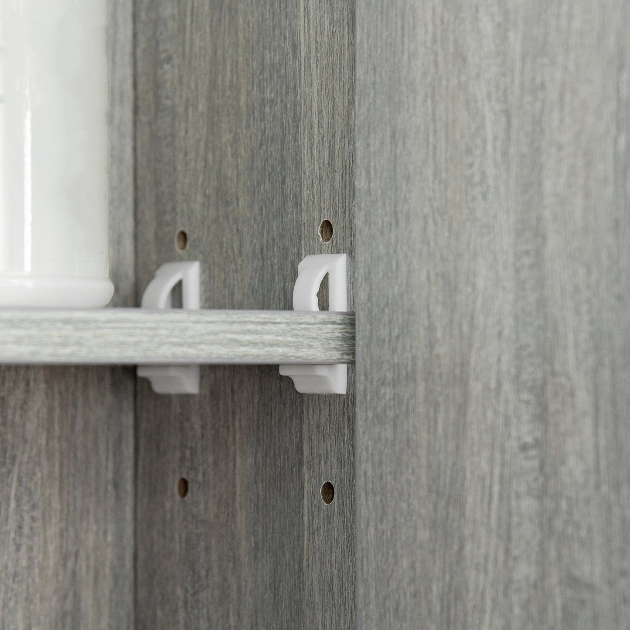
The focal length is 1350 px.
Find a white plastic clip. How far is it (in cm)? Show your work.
Position in the image: (310, 303)
Opposite edges: (318, 392), (322, 254)
Apparent span = √((322 - 318)² + (392 - 254)²) = 138 px
True span ≈ 4.0 cm
Depth = focal length × true span / apparent span = 1350 × 4.0 / 138 = 39.1 cm
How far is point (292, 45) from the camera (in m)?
0.411
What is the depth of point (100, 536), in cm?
48.7
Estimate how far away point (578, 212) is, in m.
0.320
